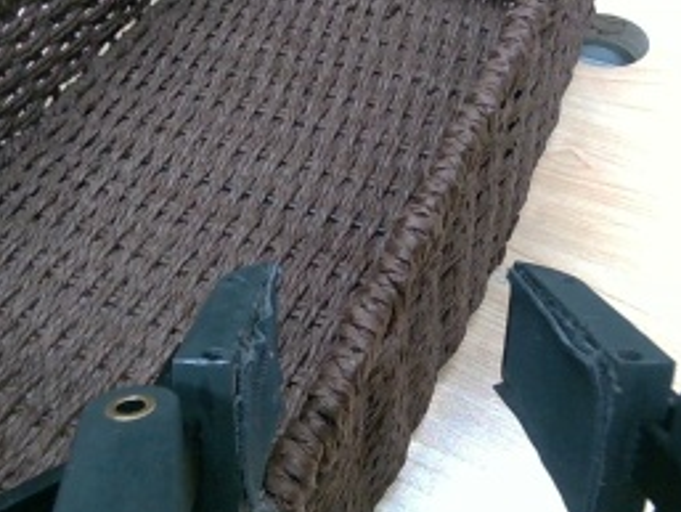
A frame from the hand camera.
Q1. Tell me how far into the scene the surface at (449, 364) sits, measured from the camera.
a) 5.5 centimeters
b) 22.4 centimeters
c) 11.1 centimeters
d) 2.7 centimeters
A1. b

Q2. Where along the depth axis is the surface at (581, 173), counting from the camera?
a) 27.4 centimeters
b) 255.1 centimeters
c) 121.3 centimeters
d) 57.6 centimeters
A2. a

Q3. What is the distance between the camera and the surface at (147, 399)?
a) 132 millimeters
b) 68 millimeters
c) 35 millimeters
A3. b

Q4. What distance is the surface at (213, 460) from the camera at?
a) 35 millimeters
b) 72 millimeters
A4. b

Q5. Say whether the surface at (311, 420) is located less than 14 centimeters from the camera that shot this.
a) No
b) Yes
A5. b

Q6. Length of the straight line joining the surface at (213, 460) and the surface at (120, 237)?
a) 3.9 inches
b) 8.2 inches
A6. b

